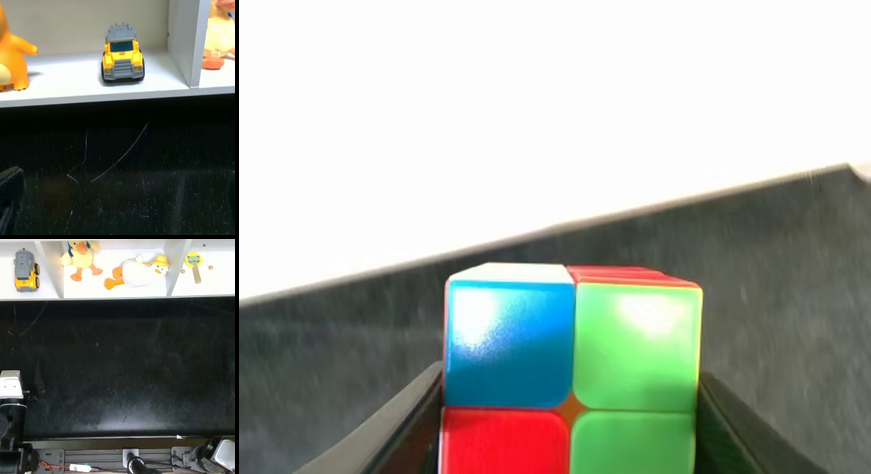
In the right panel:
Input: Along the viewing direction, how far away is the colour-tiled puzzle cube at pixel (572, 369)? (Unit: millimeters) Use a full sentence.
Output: The colour-tiled puzzle cube at pixel (572, 369) appears at a camera distance of 86 mm.
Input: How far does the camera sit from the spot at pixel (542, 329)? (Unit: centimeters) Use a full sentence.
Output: From the viewpoint of this photo, the spot at pixel (542, 329) is 8.7 cm away.
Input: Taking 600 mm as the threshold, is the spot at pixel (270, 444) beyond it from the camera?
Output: no
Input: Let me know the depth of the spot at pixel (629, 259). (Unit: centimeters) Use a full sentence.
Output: The distance between the lens and the spot at pixel (629, 259) is 28.7 cm.
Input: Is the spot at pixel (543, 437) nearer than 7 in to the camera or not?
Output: yes
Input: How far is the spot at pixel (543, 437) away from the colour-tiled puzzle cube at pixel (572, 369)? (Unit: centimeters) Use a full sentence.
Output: The real-world distance between the spot at pixel (543, 437) and the colour-tiled puzzle cube at pixel (572, 369) is approximately 1.4 cm.
